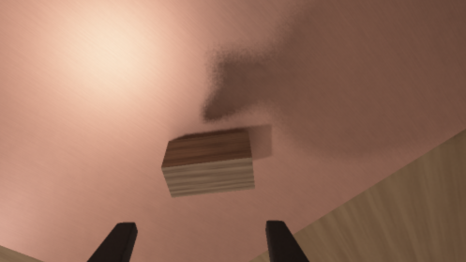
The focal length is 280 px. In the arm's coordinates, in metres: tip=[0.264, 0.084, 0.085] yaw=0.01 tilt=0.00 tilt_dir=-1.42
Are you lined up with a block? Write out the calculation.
Block: pixel (208, 164)
Spot straight below the gripper: (208, 136)
Gap right in the picture ≈ 0.001 m
Gap up in the picture ≈ -0.002 m
Picture right, in the arm's axes = (cos(yaw), sin(yaw)) = (cos(0.01), sin(0.01)) = (1.000, 0.010)
Picture up, in the arm's axes = (-sin(yaw), cos(yaw)) = (-0.010, 1.000)
Move = gap right · picture right + gap up · picture up = 0.001 · (1.000, 0.010) + (-0.002) · (-0.010, 1.000) = (0.001, -0.002) m
New position = tip + move = (0.264, 0.084) + (0.001, -0.002) = (0.265, 0.082) m
Distance to move = √(0.001² + (-0.002)²) = 0.002 m
Lined up (within 0.02 m)? 0.002 < 0.02, so yes
